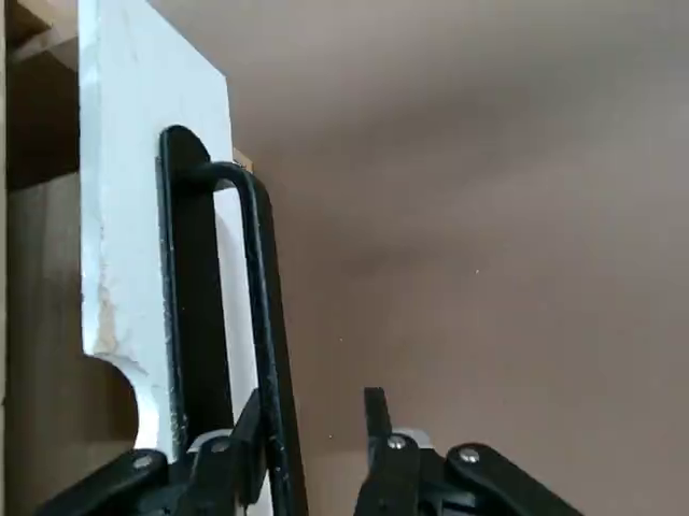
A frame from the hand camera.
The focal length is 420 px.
What's the distance from my viewpoint to the black handle near (263, 280)? No need to be exact. Say it as you would aloud. Thirteen centimetres.
please estimate depth for the spot at (440, 129)
No need to be exact. Say it as you would aloud. Thirty-one centimetres.
From the camera's point of view, which is nearer: the spot at (64, 401) or the spot at (197, 490)? The spot at (197, 490).
How far away does the spot at (70, 74) sit from the point where this was shot? No need to be exact. Say it as you would aloud. Twenty-one centimetres.
What's the camera's distance to the spot at (458, 443)? No need to be exact. Say it as you would aloud. Twenty-seven centimetres.
Quick check: how far is the black handle near (263, 280) from the spot at (601, 299)? No need to be exact. Say it as you would aloud. Twenty-three centimetres.
Compute the depth of the spot at (32, 132) in camera coordinates. No need to be exact. Say it as you would aloud. Twenty-four centimetres.
